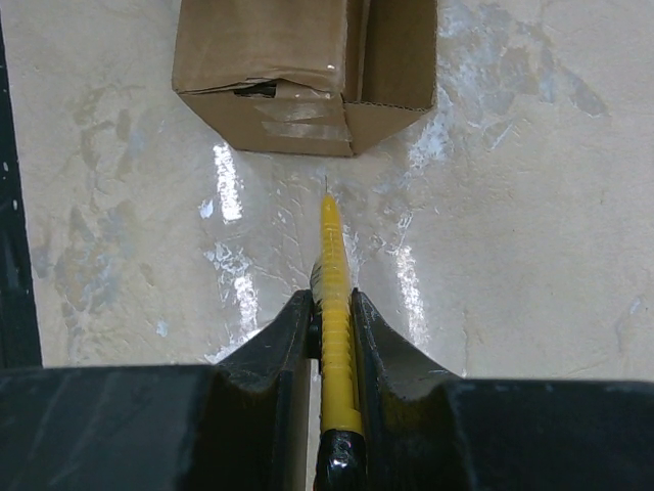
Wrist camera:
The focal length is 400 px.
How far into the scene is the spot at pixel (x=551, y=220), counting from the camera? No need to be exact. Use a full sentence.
Along the camera's viewing axis, the spot at pixel (x=551, y=220) is 9 in out.
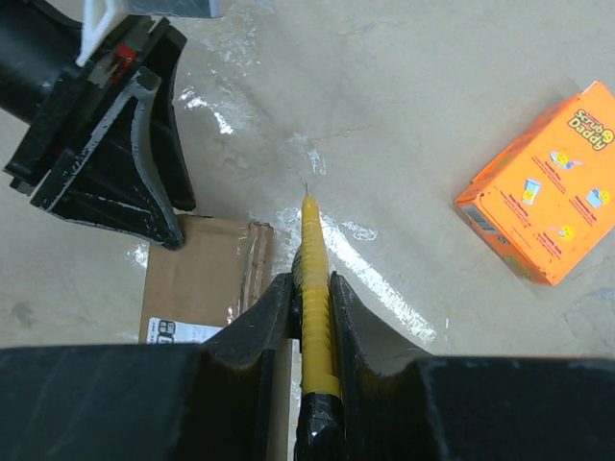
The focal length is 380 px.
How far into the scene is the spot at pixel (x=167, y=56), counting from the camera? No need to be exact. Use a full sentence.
Along the camera's viewing axis, the spot at pixel (x=167, y=56) is 8 in out.
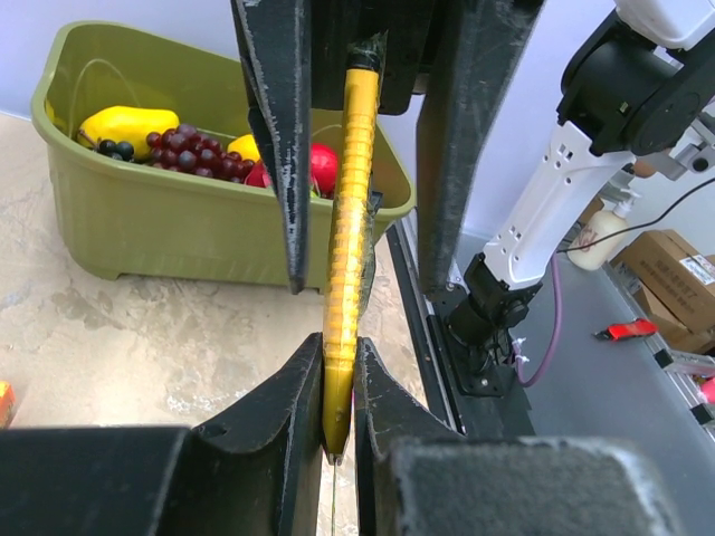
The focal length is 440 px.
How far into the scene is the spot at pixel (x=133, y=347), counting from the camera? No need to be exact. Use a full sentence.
Along the camera's viewing axis, the spot at pixel (x=133, y=347) is 17 in out.
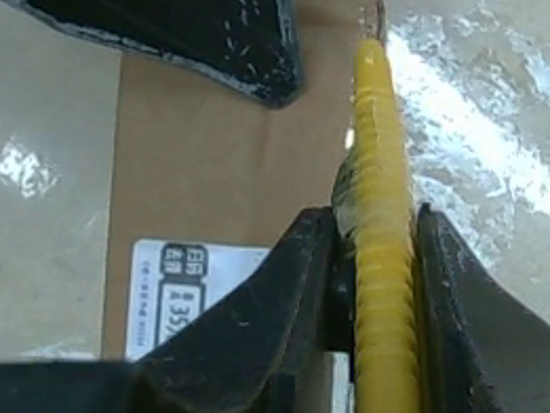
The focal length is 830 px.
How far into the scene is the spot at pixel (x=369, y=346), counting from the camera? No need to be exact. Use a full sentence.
Along the camera's viewing axis, the spot at pixel (x=369, y=346) is 4 in out.
